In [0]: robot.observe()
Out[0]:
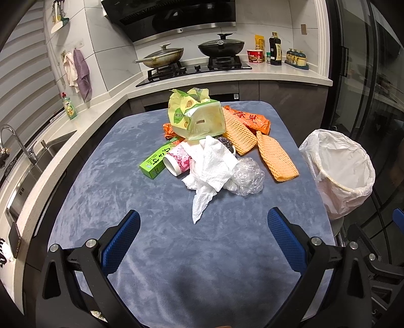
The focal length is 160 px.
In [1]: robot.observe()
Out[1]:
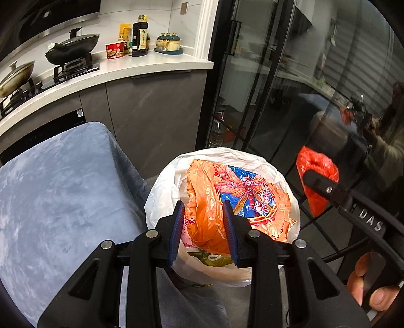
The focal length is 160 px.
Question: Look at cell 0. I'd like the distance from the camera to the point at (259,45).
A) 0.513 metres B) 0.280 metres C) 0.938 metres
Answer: C

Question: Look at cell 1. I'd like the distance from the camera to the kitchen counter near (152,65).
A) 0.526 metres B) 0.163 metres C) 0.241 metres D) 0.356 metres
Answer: A

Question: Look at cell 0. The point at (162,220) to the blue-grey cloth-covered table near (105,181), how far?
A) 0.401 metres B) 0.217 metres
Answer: B

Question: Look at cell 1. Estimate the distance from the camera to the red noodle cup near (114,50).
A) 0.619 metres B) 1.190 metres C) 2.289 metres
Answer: A

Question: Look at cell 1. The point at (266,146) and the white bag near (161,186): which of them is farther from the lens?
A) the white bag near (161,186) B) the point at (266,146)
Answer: B

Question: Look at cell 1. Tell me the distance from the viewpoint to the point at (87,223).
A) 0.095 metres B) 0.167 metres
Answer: B

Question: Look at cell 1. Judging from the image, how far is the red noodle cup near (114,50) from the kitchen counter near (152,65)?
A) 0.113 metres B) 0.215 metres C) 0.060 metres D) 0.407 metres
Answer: D

